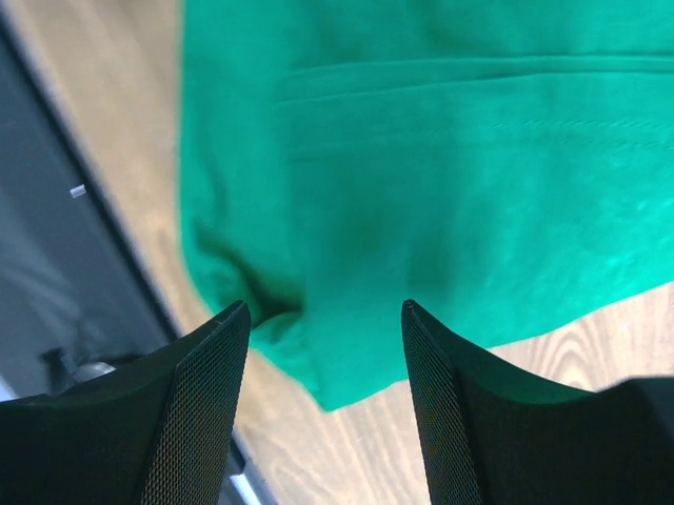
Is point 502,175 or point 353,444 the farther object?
point 353,444

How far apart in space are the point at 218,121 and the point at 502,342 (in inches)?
5.98

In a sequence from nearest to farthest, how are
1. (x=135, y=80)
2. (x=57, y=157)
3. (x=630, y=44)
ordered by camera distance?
(x=630, y=44) < (x=135, y=80) < (x=57, y=157)

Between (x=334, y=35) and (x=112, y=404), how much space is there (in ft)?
0.42

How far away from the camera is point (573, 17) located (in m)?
0.12

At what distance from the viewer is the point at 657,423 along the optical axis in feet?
0.11

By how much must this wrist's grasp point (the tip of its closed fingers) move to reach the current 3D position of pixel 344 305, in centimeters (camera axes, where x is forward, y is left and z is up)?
(3.3, -0.8, -0.3)

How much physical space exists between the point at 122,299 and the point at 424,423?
173 mm

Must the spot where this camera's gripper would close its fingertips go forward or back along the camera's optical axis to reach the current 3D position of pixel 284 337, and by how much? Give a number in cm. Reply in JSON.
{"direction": "forward", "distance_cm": 3.7}

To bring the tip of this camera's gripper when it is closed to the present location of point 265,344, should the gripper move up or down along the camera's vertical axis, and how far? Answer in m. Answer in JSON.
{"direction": "down", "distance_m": 0.021}

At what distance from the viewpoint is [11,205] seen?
195 mm

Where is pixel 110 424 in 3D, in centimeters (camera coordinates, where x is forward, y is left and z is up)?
(6.0, 3.4, -2.5)

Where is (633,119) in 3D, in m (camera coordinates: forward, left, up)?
(0.136, -0.098, 0.045)

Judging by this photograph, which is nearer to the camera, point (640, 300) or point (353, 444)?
point (640, 300)

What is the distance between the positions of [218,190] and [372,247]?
6.9 cm

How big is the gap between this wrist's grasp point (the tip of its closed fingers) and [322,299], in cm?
3.3

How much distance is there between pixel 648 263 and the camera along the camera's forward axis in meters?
0.16

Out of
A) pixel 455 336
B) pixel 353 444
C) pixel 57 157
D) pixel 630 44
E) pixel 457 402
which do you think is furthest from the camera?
pixel 353 444

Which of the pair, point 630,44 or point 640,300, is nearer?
point 630,44

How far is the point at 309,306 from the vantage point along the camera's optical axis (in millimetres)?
182

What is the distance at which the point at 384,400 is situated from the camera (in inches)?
8.71

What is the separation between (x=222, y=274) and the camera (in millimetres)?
185

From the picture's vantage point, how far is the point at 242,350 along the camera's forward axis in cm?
13.6

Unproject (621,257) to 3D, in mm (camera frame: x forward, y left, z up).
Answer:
(158, -109, -1)

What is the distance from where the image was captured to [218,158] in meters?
0.17

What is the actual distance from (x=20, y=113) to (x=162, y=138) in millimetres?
63

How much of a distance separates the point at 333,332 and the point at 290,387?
0.200 ft
